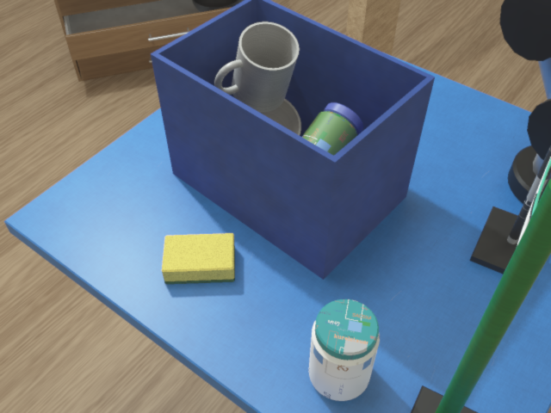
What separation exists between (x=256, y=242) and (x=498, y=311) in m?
0.430

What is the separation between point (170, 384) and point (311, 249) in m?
0.982

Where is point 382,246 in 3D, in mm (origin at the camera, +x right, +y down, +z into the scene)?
(150, 56, 841)

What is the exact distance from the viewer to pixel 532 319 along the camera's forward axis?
763mm

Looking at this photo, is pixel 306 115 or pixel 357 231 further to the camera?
pixel 306 115

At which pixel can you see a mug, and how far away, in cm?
(256, 78), 79.4 cm

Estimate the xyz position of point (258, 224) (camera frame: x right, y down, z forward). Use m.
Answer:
(-0.024, 0.026, 0.840)

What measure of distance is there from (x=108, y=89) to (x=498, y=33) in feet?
5.681

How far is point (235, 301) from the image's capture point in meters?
0.782

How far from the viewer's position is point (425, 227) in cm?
86.3

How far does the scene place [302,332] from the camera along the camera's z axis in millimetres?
752

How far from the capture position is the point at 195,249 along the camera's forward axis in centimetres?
79.8

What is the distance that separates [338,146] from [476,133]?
331mm

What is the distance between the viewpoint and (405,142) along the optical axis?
0.778m

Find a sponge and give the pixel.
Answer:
(199, 258)

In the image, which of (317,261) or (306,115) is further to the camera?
(306,115)

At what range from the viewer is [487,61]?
256.4 centimetres

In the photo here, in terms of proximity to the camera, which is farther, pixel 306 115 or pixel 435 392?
pixel 306 115

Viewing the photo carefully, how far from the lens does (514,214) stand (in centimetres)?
85.9
